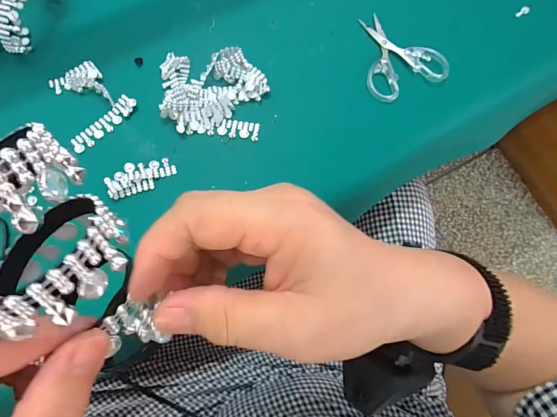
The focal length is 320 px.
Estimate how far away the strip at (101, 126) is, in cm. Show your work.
Edges: (73, 67), (109, 133)
True size across the view: about 8.0 cm
Size in pixels = sqrt((109 - 73)^2 + (133 - 67)^2) = 75 px
Depth = focal length * true size / size in pixels = 320 * 8.0 / 75 = 34.1 cm
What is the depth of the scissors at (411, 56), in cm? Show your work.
Edges: (368, 70), (449, 70)
True size across the view: about 9.2 cm
Size in pixels = 449 - 368 = 81 px
Depth = focal length * true size / size in pixels = 320 * 9.2 / 81 = 36.3 cm
